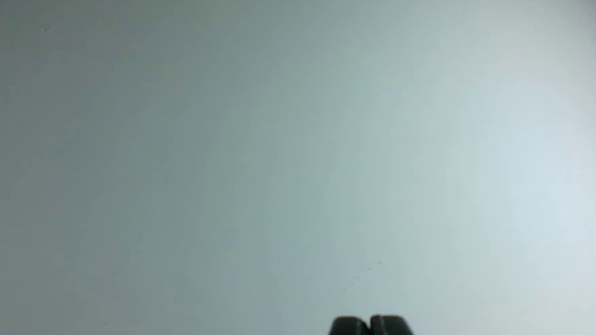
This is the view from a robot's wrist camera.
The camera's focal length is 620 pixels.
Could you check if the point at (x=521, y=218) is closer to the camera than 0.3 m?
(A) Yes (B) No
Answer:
(B) No
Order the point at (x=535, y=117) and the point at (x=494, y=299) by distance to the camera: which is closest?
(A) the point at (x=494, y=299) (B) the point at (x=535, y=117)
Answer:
(A) the point at (x=494, y=299)
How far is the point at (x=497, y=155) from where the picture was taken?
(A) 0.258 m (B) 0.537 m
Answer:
(B) 0.537 m
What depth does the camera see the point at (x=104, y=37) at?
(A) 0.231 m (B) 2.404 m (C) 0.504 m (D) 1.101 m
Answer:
(C) 0.504 m
